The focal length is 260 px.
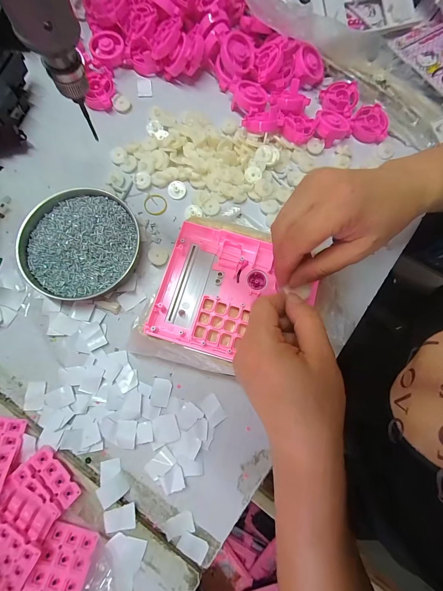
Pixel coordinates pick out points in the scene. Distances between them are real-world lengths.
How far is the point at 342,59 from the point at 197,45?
209mm

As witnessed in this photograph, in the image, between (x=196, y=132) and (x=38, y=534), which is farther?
(x=196, y=132)

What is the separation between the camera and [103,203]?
31.7 cm

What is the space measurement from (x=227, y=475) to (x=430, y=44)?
0.62m

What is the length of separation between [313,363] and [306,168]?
28.8cm

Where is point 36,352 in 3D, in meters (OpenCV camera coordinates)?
(-0.209, 0.065, 0.296)

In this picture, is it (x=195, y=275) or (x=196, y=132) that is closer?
(x=195, y=275)

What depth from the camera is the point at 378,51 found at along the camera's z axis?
376 mm

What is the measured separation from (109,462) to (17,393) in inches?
4.94

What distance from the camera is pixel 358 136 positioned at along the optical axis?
370 millimetres

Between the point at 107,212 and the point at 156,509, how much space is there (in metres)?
0.33

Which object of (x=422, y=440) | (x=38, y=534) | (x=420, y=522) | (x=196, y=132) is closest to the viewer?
(x=422, y=440)

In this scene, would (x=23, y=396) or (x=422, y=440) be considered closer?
(x=422, y=440)

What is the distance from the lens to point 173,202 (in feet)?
1.13

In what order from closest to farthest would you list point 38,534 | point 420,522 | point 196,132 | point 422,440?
point 422,440
point 38,534
point 420,522
point 196,132

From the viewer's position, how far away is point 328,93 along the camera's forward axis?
37.2cm

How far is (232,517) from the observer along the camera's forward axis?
275mm

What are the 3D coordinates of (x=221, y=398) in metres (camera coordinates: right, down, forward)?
(0.000, 0.116, 0.295)

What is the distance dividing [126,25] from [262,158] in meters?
0.27

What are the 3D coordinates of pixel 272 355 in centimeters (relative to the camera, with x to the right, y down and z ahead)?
(3.5, 4.1, 18.0)

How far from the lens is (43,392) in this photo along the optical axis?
286 mm

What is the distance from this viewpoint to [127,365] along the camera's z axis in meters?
0.30

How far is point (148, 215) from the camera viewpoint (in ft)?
1.11
